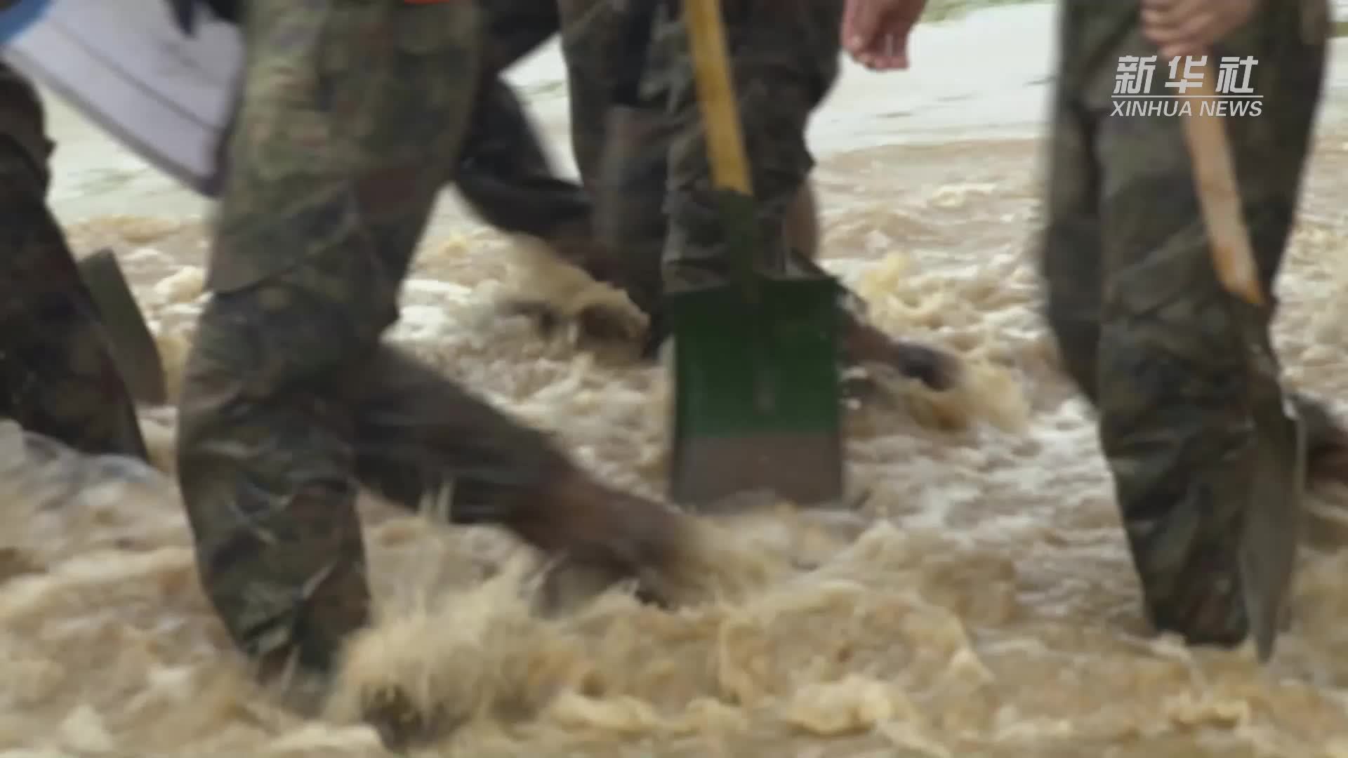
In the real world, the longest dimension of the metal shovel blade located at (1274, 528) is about 0.3 m.
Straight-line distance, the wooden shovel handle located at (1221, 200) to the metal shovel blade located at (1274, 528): 0.5 m.
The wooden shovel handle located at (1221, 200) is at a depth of 3.2 m.
